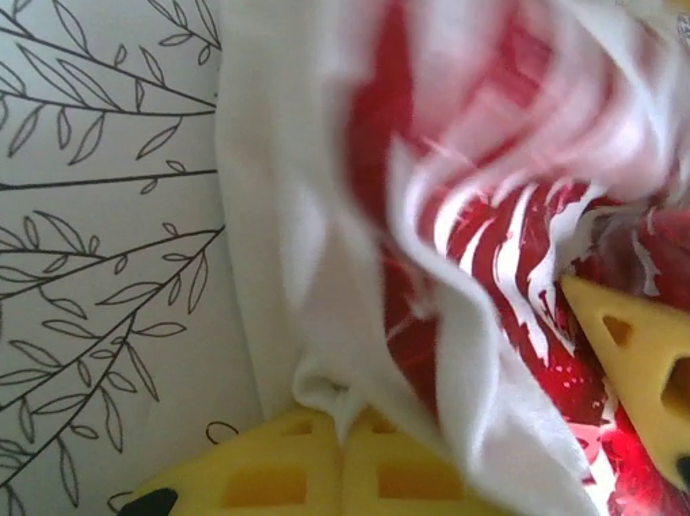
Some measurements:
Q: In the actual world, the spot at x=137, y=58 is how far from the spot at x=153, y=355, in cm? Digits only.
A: 4.2
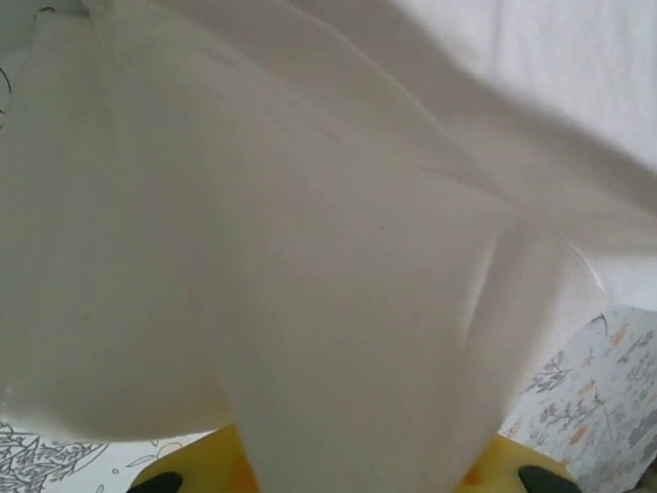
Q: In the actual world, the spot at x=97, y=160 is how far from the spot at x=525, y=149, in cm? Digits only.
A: 18.1
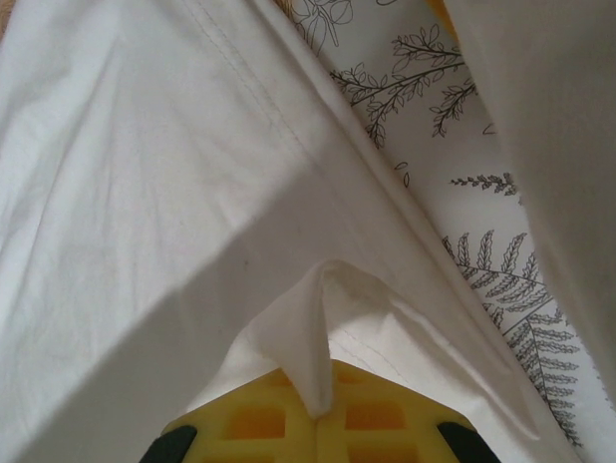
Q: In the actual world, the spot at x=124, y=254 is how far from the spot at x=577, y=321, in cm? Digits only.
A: 21.3
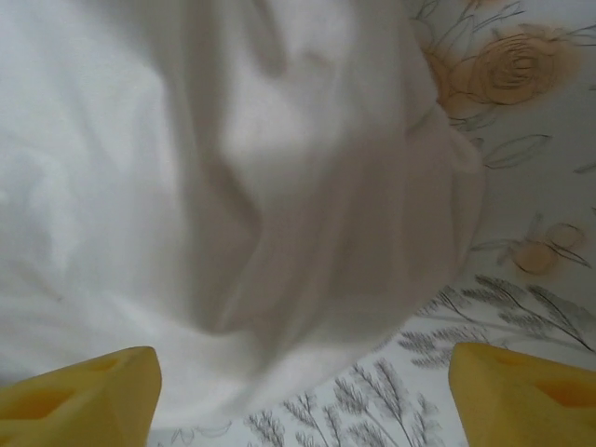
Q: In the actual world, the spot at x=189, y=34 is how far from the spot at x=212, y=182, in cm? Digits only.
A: 3.5
